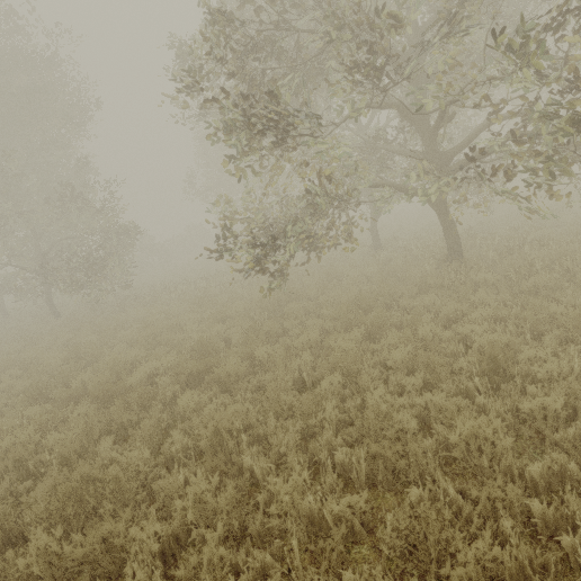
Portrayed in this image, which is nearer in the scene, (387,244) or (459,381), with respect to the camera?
(459,381)

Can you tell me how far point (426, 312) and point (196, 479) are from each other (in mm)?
5705

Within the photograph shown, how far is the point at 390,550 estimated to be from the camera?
11.9 feet

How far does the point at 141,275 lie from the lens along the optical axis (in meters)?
27.8

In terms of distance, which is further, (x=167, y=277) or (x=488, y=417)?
(x=167, y=277)

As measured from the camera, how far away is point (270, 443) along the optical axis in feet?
16.8

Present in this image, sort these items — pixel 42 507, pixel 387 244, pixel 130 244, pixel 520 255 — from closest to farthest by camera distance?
pixel 42 507 < pixel 520 255 < pixel 387 244 < pixel 130 244

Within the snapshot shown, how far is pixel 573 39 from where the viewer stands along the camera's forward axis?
455 cm

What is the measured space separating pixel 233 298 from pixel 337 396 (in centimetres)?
835

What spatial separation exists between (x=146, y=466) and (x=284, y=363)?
2874 mm

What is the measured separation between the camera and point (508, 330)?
663cm

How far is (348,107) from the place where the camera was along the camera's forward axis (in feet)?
22.7

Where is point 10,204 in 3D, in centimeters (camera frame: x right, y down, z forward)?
(-1201, -374, 1533)

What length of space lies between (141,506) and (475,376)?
4692 mm

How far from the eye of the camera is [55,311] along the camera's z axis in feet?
63.3

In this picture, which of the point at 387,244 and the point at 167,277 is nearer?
the point at 387,244

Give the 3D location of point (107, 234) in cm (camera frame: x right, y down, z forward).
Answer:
(-929, -289, 1821)

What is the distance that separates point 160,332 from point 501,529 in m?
9.99

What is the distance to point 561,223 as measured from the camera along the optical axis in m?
13.1

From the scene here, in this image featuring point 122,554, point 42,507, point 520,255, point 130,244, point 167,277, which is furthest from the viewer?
point 167,277

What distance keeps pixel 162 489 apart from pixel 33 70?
1771 cm

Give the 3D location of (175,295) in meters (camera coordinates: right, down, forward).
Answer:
(-5.42, 0.18, 17.03)
